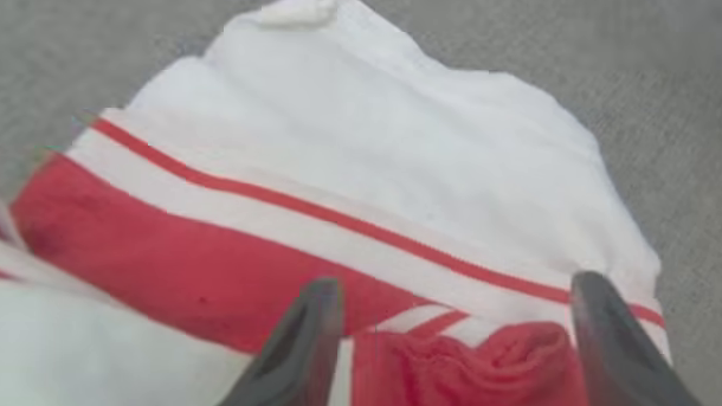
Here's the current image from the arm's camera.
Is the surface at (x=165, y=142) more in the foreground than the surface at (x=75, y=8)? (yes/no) Yes
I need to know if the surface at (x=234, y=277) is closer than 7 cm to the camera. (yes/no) No
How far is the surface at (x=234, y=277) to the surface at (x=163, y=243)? I'd say 2.0 cm.
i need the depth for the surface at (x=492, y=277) About 14.9 cm.
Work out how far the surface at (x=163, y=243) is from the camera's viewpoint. Its depth is about 15.4 cm.
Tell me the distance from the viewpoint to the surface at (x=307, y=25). The camera is 19.3 cm from the surface at (x=307, y=25).
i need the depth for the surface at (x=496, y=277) The camera is 14.9 cm from the surface at (x=496, y=277).
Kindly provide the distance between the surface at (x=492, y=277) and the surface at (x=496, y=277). The distance is about 0.1 cm.
